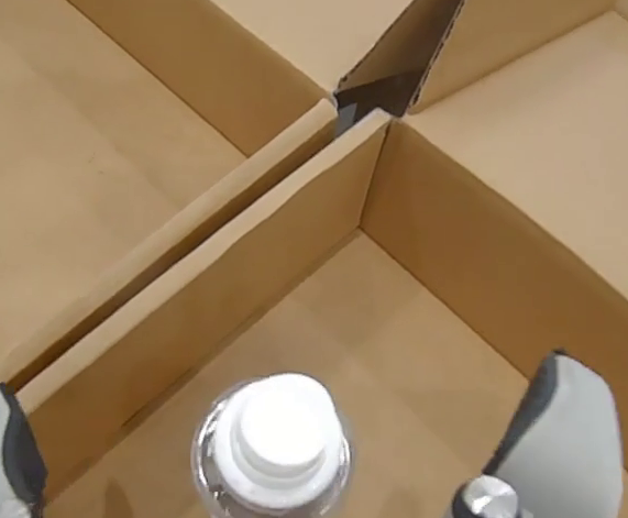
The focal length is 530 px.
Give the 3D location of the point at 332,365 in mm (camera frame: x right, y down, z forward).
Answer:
(6, 45, 224)

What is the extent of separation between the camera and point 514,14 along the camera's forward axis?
0.22 metres

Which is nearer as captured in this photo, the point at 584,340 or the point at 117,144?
the point at 584,340

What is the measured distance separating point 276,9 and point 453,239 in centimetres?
11.8

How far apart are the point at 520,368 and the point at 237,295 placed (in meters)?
0.13

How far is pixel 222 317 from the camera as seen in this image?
20.3 centimetres

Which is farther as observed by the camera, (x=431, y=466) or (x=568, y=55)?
(x=568, y=55)

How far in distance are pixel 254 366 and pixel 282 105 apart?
0.11m

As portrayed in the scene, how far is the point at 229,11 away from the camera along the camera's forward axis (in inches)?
8.74

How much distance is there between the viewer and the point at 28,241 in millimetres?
238

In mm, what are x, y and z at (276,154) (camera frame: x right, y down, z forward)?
(-15, -36, 191)

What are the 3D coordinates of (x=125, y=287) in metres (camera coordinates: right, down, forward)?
(-0.062, 0.008, 0.166)

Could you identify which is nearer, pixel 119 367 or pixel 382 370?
pixel 119 367

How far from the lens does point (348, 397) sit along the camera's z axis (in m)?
0.22

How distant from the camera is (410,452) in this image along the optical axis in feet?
0.69

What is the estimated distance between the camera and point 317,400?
0.264ft

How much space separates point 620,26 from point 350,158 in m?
0.21

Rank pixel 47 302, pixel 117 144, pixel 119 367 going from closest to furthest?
1. pixel 119 367
2. pixel 47 302
3. pixel 117 144

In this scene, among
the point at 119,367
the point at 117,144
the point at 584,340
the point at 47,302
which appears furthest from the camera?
the point at 117,144

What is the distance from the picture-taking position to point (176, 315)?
17.5 cm

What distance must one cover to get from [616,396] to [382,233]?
11.6 centimetres

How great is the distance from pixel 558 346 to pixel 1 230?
0.25 meters

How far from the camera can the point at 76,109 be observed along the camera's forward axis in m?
0.28
